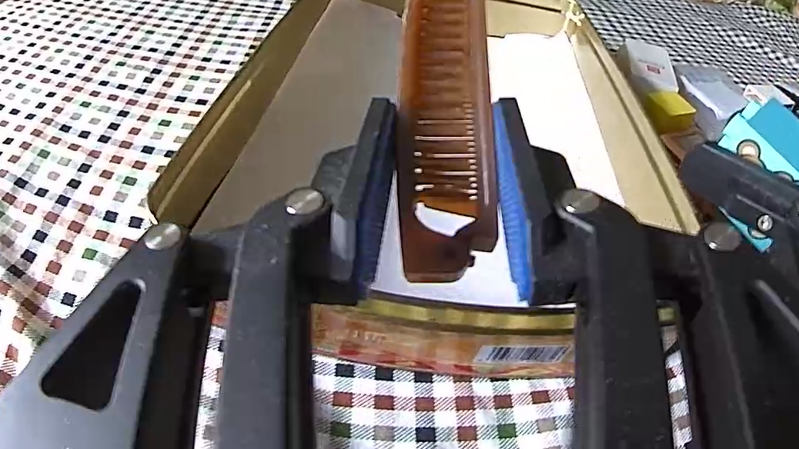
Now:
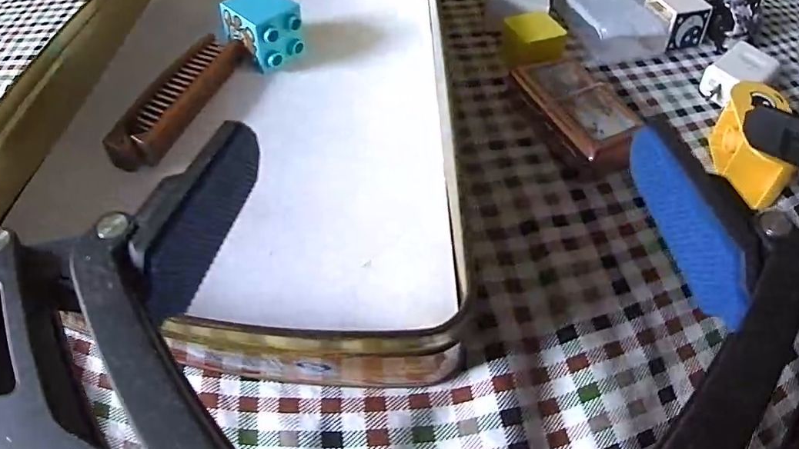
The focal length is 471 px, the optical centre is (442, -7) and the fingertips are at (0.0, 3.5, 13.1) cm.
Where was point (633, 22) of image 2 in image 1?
[738, 109]
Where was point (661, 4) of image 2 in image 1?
[758, 96]
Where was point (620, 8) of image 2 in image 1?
[726, 95]
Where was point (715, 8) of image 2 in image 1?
[795, 104]
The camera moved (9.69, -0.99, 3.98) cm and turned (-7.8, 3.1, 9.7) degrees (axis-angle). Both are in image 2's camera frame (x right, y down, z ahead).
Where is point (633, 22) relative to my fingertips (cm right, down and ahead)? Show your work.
In image 1: (738, 109)
Lens distortion: too large to triangulate
Estimated depth ≈ 27.8 cm
Right of the camera ≈ 12.0 cm
Down from the camera ≈ 1.8 cm
Offset = (right, down, depth) − fingertips = (12.0, 1.8, 27.8) − (0.0, 3.5, 13.1) = (12.0, -1.7, 14.7) cm
Between the fingers? no
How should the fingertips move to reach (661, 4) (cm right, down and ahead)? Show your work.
In image 1: (758, 96)
Lens distortion: too large to triangulate
Estimated depth ≈ 28.7 cm
Right of the camera ≈ 14.4 cm
Down from the camera ≈ 0.7 cm
Offset = (right, down, depth) − fingertips = (14.4, 0.7, 28.7) − (0.0, 3.5, 13.1) = (14.4, -2.8, 15.6) cm
Between the fingers? no
